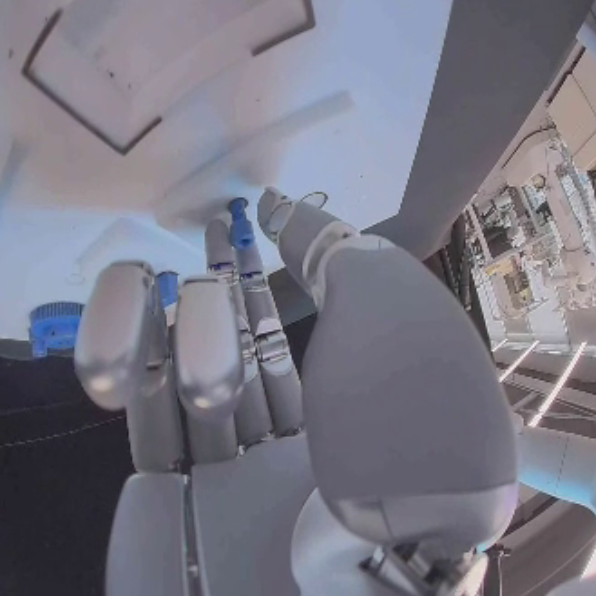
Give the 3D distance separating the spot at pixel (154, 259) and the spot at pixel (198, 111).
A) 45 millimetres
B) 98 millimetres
B
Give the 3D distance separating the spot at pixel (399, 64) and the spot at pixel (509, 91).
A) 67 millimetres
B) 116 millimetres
B
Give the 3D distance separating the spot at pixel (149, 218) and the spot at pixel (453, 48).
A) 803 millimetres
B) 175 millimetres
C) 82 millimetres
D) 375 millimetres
B
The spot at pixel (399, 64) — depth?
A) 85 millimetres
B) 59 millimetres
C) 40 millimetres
A
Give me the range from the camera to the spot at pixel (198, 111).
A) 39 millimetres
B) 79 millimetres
B
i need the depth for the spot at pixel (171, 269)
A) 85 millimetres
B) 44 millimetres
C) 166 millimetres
C
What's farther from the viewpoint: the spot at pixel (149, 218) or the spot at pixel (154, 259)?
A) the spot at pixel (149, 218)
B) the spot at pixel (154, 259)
B
